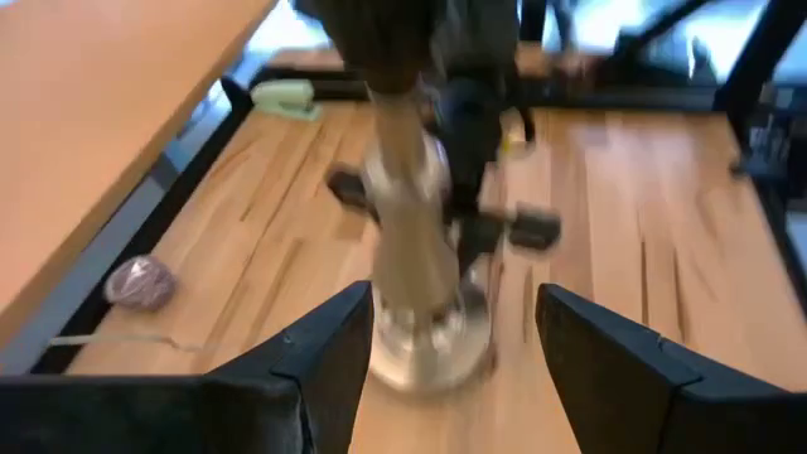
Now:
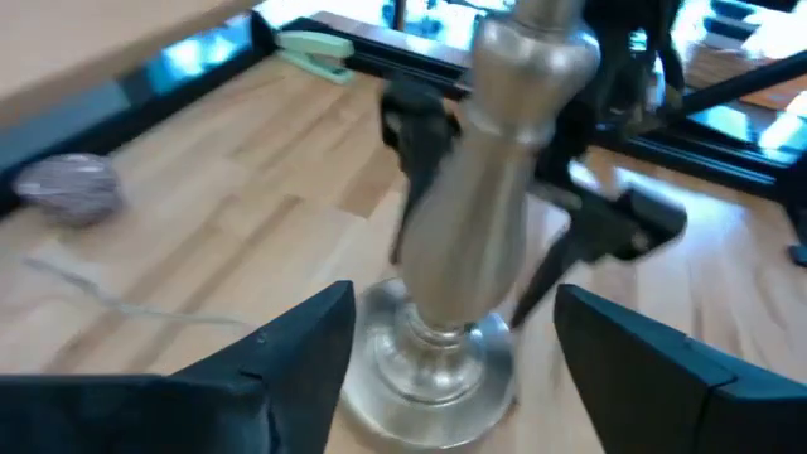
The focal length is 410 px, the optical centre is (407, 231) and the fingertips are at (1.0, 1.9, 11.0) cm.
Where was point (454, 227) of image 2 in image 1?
[401, 261]
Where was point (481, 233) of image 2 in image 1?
[420, 260]
